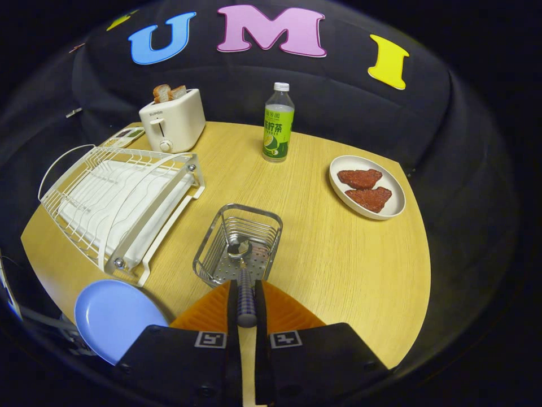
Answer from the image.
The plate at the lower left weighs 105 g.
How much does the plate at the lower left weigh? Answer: 105 g
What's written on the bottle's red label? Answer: The bottle's label is green, not red.
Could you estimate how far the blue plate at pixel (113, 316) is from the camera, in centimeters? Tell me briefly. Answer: About 14.5 centimeters.
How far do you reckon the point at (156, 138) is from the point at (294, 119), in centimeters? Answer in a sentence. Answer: The distance is about 46.1 centimeters.
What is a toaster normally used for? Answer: It is used to brown slices of bread with heat.
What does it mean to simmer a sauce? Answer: Cook it gently just below boiling
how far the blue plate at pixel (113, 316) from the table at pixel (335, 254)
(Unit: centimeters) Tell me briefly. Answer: ~37.3 centimeters
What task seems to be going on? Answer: The gripper seems to be putting a utensil into, or taking it out of, a metal wire basket.
